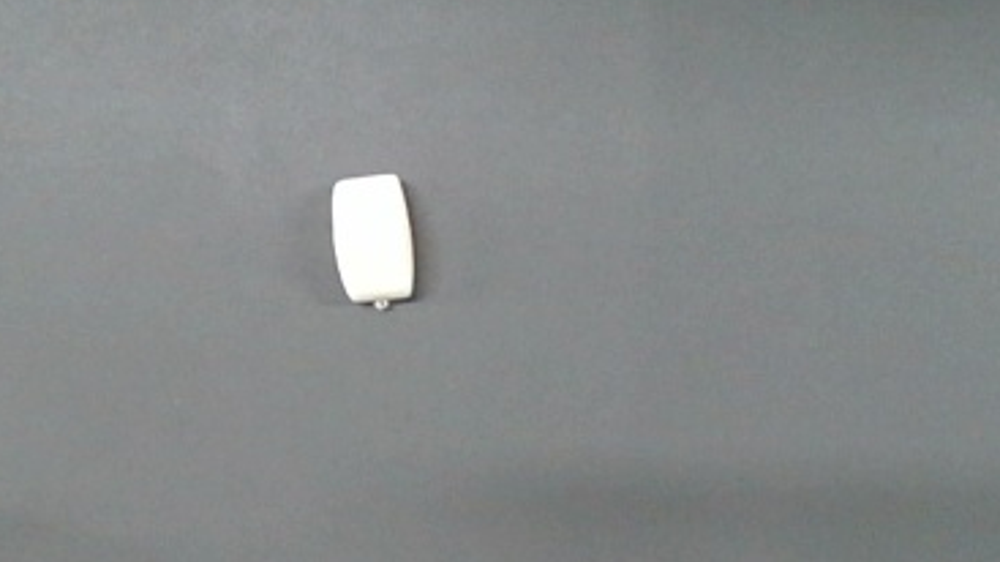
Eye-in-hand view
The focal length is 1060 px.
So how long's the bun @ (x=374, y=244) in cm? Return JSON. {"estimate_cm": 6.8}
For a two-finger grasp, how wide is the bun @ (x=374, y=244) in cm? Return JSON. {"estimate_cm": 4.0}
